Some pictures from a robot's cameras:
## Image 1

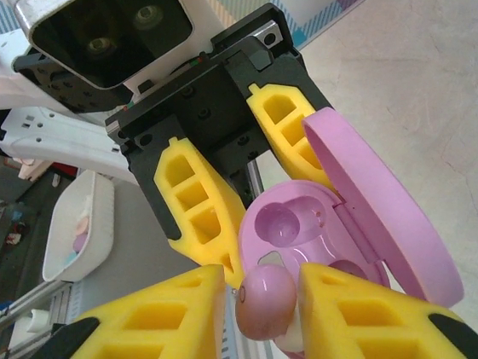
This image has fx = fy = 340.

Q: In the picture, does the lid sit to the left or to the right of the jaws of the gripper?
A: Right.
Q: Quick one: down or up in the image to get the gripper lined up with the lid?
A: Up.
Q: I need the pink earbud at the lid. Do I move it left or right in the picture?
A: Right.
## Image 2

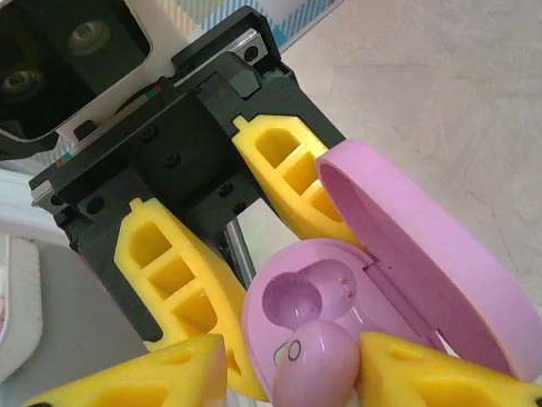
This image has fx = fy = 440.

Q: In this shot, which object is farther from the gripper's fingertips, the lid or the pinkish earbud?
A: The lid.
